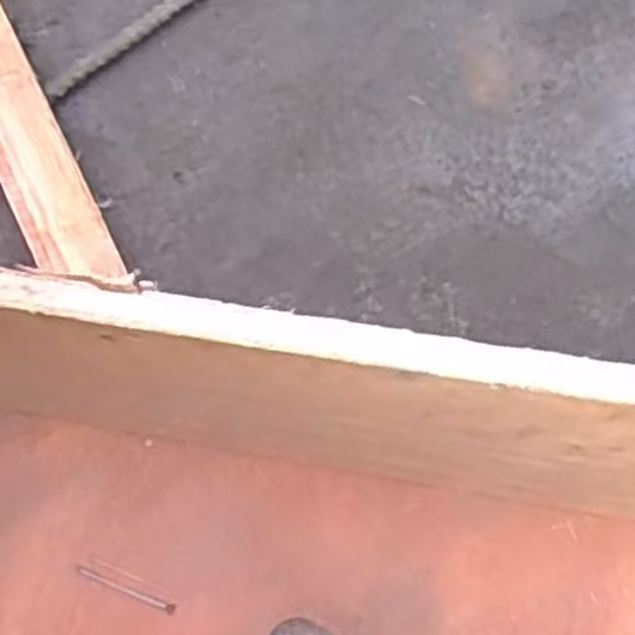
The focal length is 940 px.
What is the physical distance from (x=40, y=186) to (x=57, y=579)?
29.9 centimetres

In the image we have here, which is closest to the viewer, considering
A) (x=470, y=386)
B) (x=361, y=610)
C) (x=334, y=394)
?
(x=470, y=386)

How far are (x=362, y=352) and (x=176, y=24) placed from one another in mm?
542

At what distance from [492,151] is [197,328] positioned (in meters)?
0.457

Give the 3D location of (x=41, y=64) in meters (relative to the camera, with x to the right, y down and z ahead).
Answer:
(-0.237, -0.218, 0.814)

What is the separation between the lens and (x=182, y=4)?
827 millimetres

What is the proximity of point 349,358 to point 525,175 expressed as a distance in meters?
0.438

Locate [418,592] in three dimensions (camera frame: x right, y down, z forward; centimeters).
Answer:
(6.3, 17.0, 58.6)

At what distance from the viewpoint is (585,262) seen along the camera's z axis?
2.435ft

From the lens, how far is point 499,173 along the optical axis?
0.775 meters

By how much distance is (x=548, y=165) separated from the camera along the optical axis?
76.9 centimetres

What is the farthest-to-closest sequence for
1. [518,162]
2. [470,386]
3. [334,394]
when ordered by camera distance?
[518,162] → [334,394] → [470,386]

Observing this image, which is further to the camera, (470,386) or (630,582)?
(630,582)

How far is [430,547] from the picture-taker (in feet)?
1.944

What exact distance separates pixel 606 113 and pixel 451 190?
0.488 ft

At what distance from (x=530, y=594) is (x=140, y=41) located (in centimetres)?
56.3

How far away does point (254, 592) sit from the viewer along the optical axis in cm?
59.0

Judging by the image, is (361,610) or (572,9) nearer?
(361,610)

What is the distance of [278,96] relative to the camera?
80.8cm

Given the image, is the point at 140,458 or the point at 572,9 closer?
the point at 140,458

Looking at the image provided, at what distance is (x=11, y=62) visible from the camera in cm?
74.8

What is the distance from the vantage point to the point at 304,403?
0.463 metres

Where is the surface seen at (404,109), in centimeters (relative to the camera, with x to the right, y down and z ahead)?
(7.4, -17.7, 79.4)
